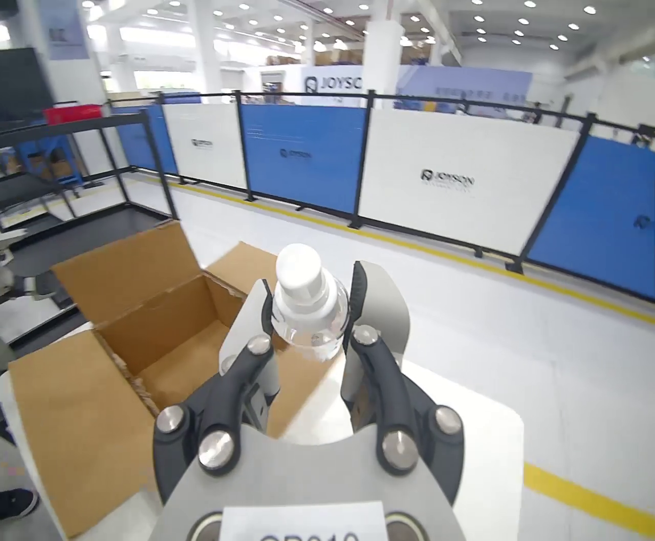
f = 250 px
As far as I can tell, the surface at (x=211, y=297) is 59 centimeters from the camera.
The surface at (x=212, y=431) is at a depth of 6 centimeters.
From the surface at (x=211, y=297) to the surface at (x=274, y=199) it is 256 centimeters.
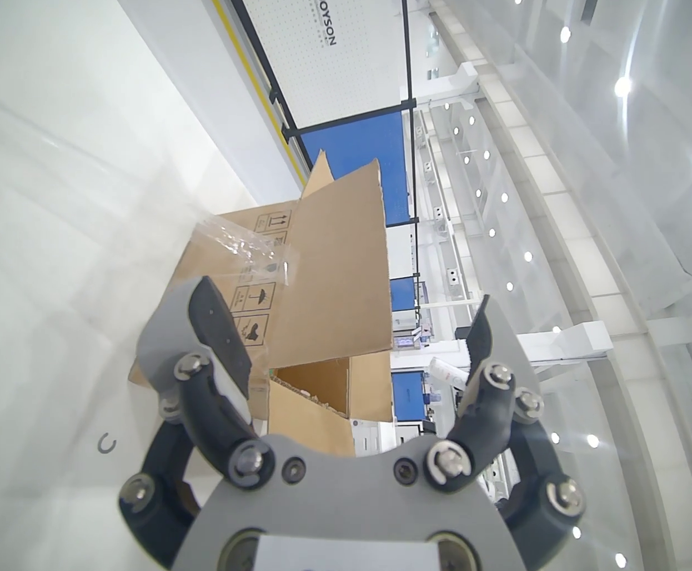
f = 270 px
As far as I can tell, the box near (x=321, y=279) is 26 centimeters from the camera.
The surface at (x=224, y=111) is at a depth of 152 centimeters.
From the surface at (x=460, y=249) to the box near (x=321, y=279) it is 739 centimeters.
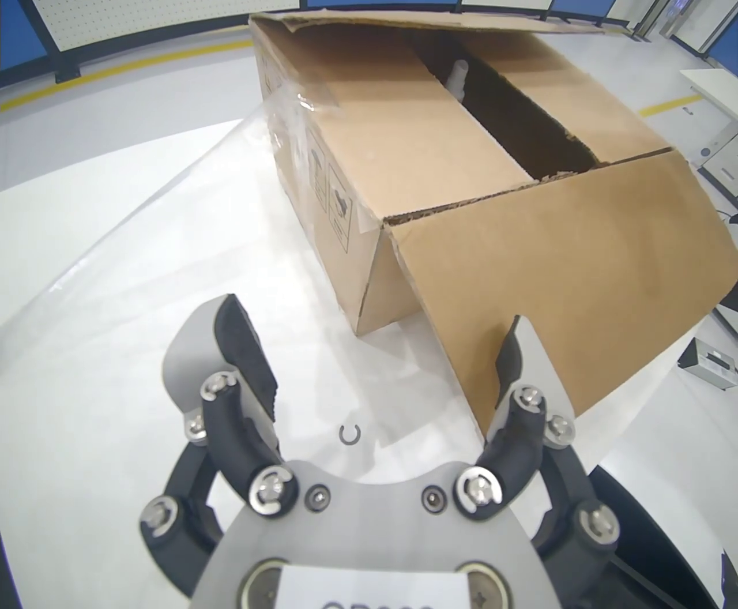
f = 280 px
As far as I can tell, the surface at (x=79, y=254) is 27 centimeters from the camera.
The surface at (x=211, y=82) is at a depth of 142 centimeters.
From the surface at (x=181, y=489) to the surface at (x=220, y=173) it is 37 centimeters.
